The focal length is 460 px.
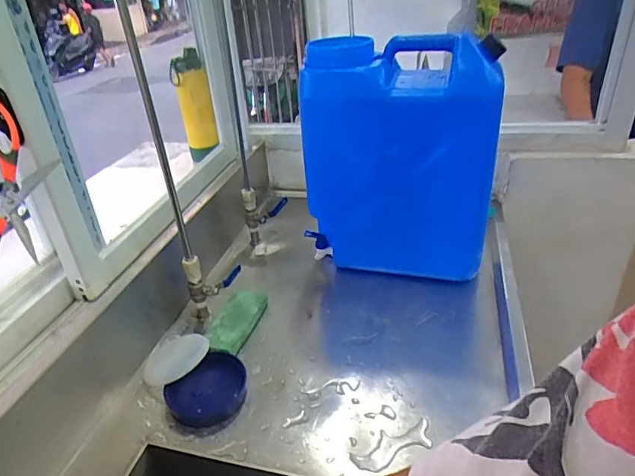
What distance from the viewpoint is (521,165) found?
1.03 m

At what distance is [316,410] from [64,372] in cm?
40.7

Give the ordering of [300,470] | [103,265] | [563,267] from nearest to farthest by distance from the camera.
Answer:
1. [300,470]
2. [103,265]
3. [563,267]

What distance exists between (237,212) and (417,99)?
0.56 metres

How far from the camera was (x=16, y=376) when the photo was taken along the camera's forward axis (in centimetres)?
58.1

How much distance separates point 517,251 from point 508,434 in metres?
0.94

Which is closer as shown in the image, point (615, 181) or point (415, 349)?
point (415, 349)

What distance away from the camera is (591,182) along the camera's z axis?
1034 mm

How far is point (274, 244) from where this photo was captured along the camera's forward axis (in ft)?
3.74

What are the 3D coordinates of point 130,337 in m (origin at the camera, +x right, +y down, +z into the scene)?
(-0.316, 0.167, 0.769)

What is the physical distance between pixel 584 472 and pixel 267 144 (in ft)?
3.63

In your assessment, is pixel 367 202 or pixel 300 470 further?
pixel 367 202

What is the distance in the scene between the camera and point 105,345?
74.7cm

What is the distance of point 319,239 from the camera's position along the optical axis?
94.0 cm

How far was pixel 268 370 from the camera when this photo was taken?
731 mm

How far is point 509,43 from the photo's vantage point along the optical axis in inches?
59.38

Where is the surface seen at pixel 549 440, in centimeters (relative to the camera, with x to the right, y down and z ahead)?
(11.4, 9.9, 23.1)

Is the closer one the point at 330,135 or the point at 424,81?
the point at 424,81

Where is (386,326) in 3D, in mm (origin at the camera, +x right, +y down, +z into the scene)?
(119, 153, 802)

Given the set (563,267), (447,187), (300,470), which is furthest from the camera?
(563,267)

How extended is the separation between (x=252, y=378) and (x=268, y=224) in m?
0.48

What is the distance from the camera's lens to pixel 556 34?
1.62 meters

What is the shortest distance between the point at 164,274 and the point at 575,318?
1031mm
